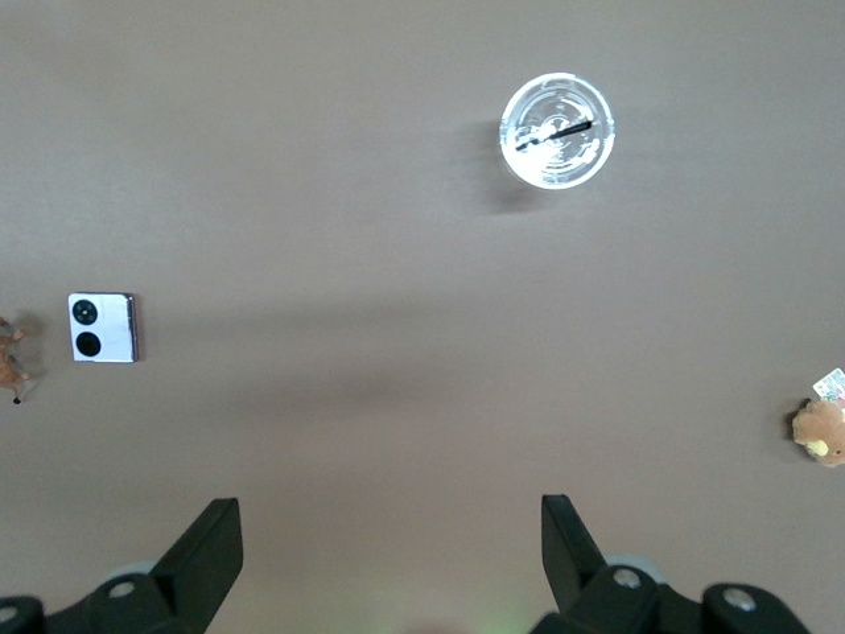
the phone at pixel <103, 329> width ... 0.08 metres.
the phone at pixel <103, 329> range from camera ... 0.62 metres.
